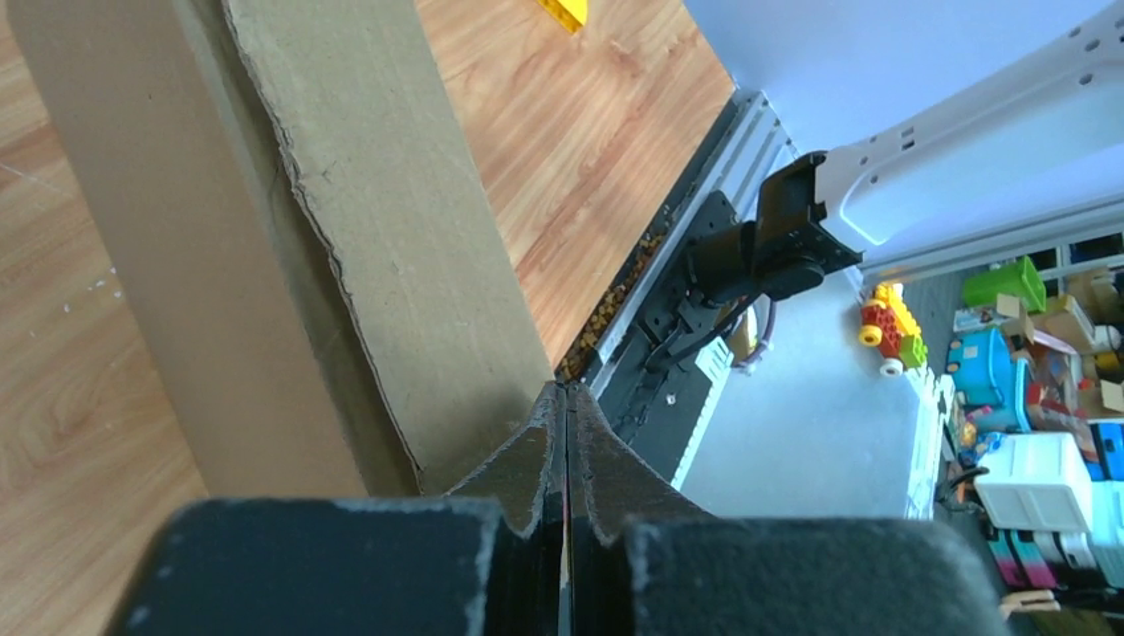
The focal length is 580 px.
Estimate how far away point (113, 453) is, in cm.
23.8
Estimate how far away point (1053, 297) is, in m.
4.051
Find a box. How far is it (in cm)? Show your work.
Location: (1035, 486)
Endpoints: (1033, 435), (1033, 530)
Apparent size = 530 - 435 = 95 px
Physical size ≈ 52.9 cm
Distance from the camera = focal length * physical size / apparent size = 580 * 52.9 / 95 = 323.0 cm
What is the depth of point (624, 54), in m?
0.531
